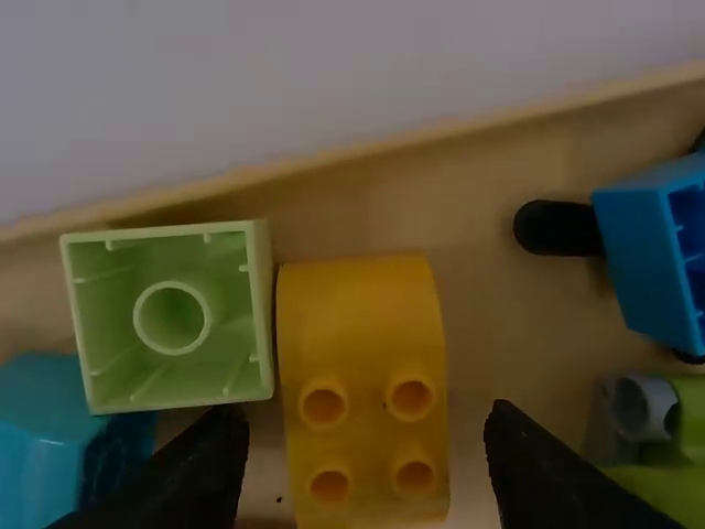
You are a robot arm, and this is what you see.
If someone said the camera shows the blue block located at column 650, row 254 on the gripper's left, would you disagree or agree?
A) disagree
B) agree
Answer:
A
Would pushing the blue block located at column 650, row 254 toward the gripper mean moving it leftward in the camera's view?
A) yes
B) no
Answer:
A
To find the teal block located at column 45, row 442 in the image after spotting the yellow curved block located at column 361, row 365, should I look left or right?
A) right
B) left
Answer:
B
If only the gripper can be moved, which way, left or right, should it go in the camera image to line up with the teal block located at column 45, row 442?
A) right
B) left
Answer:
B
If the arm must approach the yellow curved block located at column 361, row 365 from the side without crossing over the pale green hollow block located at column 172, row 315 in the image, should it come from the left or right?
A) left
B) right
Answer:
B
